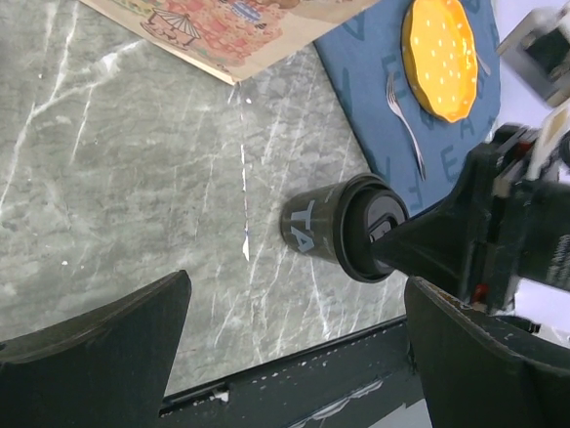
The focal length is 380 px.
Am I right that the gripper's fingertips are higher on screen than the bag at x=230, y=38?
No.

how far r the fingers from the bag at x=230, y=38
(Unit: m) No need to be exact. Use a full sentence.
The separation between the fingertips and the bag measures 0.21m.

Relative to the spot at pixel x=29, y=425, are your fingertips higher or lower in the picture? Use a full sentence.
The fingertips are higher in the picture.

